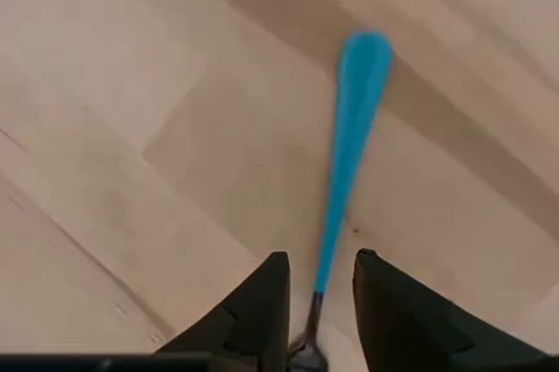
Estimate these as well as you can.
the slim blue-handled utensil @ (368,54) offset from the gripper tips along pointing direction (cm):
6
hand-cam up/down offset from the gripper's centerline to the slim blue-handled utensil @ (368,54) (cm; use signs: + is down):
-5
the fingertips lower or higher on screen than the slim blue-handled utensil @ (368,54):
lower
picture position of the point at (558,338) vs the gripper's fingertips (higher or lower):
lower
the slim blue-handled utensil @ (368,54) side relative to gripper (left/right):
right
